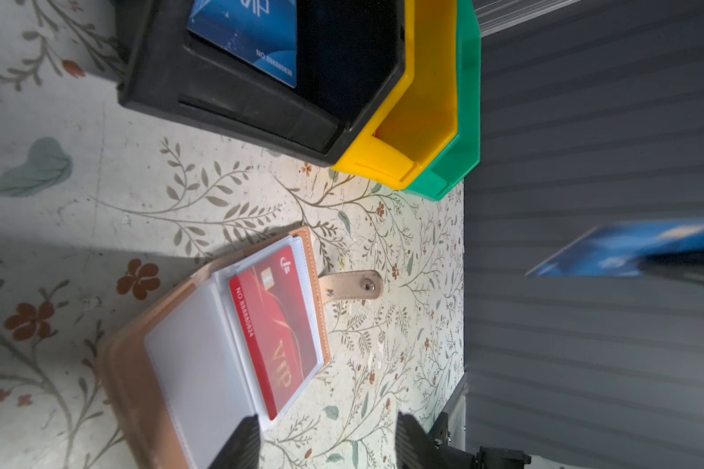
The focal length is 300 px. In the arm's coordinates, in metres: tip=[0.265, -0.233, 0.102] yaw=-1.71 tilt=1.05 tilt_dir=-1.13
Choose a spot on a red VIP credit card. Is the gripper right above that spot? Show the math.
Red VIP credit card: at (278, 335)
Where the gripper would land: (193, 382)
Offset right in the picture ≈ 0.053 m
Offset up in the picture ≈ 0.011 m
Picture right, in the arm's axes = (cos(yaw), sin(yaw)) = (cos(-1.71), sin(-1.71)) = (-0.139, -0.990)
Picture up, in the arm's axes = (-sin(yaw), cos(yaw)) = (0.990, -0.139)
Move = offset right × picture right + offset up × picture up = 0.053 × (-0.139, -0.990) + 0.011 × (0.990, -0.139) = (0.004, -0.054) m
New position = tip + move = (0.265, -0.233) + (0.004, -0.054) = (0.269, -0.287) m
Length of the move = √(0.004² + (-0.054)²) = 0.054 m
Lined up (within 0.02 m)? 0.054 ≥ 0.02, so no
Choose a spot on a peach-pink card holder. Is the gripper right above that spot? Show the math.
Peach-pink card holder: at (139, 411)
Where the gripper would land: (193, 382)
Offset right in the picture ≈ -0.023 m
Offset up in the picture ≈ -0.004 m
Picture right, in the arm's axes = (cos(yaw), sin(yaw)) = (cos(-1.71), sin(-1.71)) = (-0.139, -0.990)
Picture up, in the arm's axes = (-sin(yaw), cos(yaw)) = (0.990, -0.139)
Move = offset right × picture right + offset up × picture up = -0.023 × (-0.139, -0.990) + (-0.004) × (0.990, -0.139) = (-0.001, 0.023) m
New position = tip + move = (0.265, -0.233) + (-0.001, 0.023) = (0.264, -0.210) m
Length of the move = √((-0.001)² + 0.023²) = 0.023 m
Lined up (within 0.02 m)? 0.023 ≥ 0.02, so no
